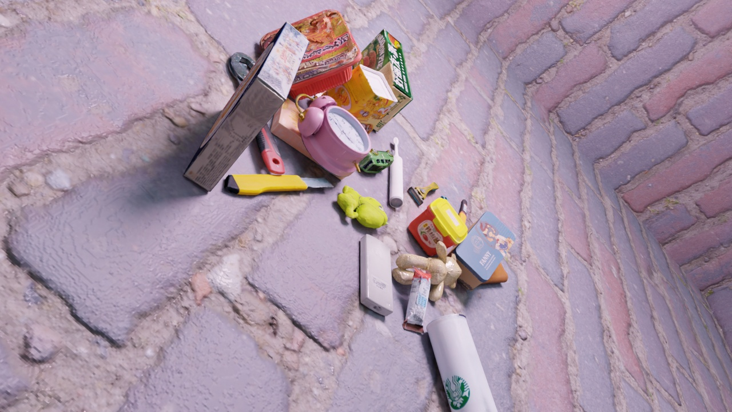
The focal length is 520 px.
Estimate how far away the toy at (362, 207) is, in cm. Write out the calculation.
Edge pixels: (338, 194), (386, 222)
Real size parallel to the image plane ≈ 9.6 cm
Size in the image = √((386 - 338)² + (222 - 194)²) = 56 px
Distance = focal length × real size / size in the image = 520 × 9.6 / 56 = 89.1 cm
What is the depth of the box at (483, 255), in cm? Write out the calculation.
Edge pixels: (484, 212), (483, 284)
Real size parallel to the image plane ≈ 14.2 cm
Size in the image = √((484 - 483)² + (284 - 212)²) = 72 px
Distance = focal length × real size / size in the image = 520 × 14.2 / 72 = 102.6 cm
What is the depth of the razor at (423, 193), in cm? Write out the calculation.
Edge pixels: (415, 202), (436, 182)
Real size parallel to the image plane ≈ 6.2 cm
Size in the image = √((436 - 415)² + (202 - 182)²) = 29 px
Distance = focal length × real size / size in the image = 520 × 6.2 / 29 = 111.2 cm
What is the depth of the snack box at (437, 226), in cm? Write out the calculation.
Edge pixels: (420, 247), (466, 202)
Real size parallel to the image plane ≈ 12.2 cm
Size in the image = √((466 - 420)² + (247 - 202)²) = 64 px
Distance = focal length × real size / size in the image = 520 × 12.2 / 64 = 99.1 cm
